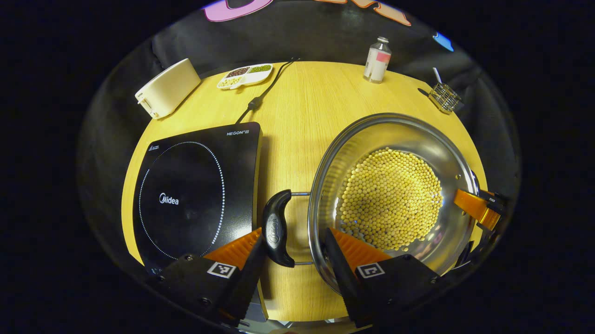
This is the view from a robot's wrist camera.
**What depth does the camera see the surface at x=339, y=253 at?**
8.7 centimeters

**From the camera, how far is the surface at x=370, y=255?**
8.0 centimeters

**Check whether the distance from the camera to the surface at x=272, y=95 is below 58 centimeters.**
Yes

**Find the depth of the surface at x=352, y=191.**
17.3 centimeters

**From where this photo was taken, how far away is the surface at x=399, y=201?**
16.2 centimeters

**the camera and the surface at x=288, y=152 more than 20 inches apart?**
No

